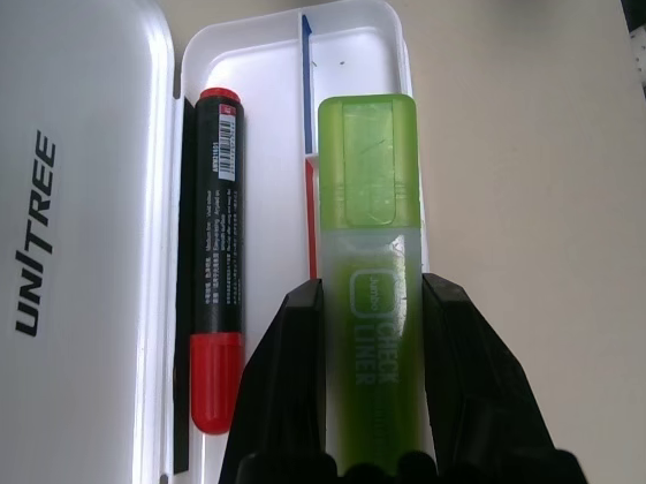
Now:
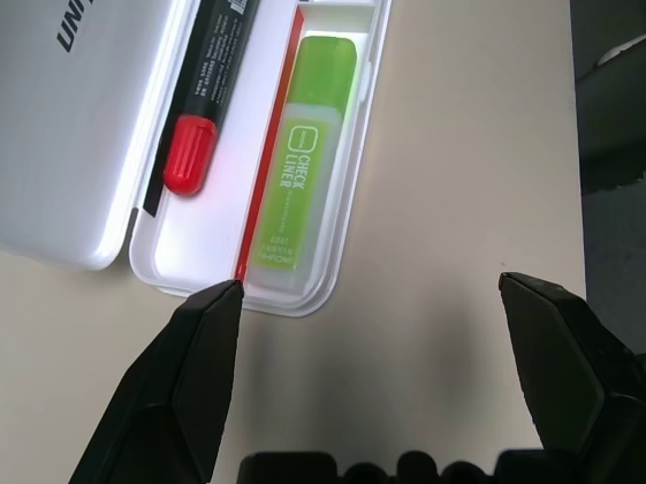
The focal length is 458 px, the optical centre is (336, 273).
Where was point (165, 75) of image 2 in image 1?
[158, 283]
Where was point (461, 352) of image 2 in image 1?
out of view
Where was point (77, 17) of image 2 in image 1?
[37, 284]
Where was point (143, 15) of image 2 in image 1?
[121, 221]
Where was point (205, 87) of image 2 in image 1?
[215, 290]
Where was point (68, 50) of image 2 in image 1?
[34, 333]
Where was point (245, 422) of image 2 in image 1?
out of view
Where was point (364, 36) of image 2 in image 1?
hidden
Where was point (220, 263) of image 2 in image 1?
out of view
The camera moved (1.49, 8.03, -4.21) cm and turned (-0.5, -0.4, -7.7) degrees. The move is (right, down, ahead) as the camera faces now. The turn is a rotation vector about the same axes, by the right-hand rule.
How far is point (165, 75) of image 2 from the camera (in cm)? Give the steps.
Same point in image 1: (158, 283)
Lens distortion: small
With the camera's turn undone = (158, 283) rotated by (0.5, 0.4, 7.7) degrees = (162, 255)
Disparity in y = 255 - 75 = 180 px
Pixels from centre = 255 - 273 = -18 px
Depth = (focal length * move down - pixels from centre * move ahead) / disparity = (458 * 8.03 - (-18) * (-4.21)) / 180 = (3677.74 - 75.78) / 180 = 3601.96 / 180 = 20.0 cm
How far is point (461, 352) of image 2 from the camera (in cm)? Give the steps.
Same point in image 1: out of view, so can't triangulate
Depth ~ 17.2 cm
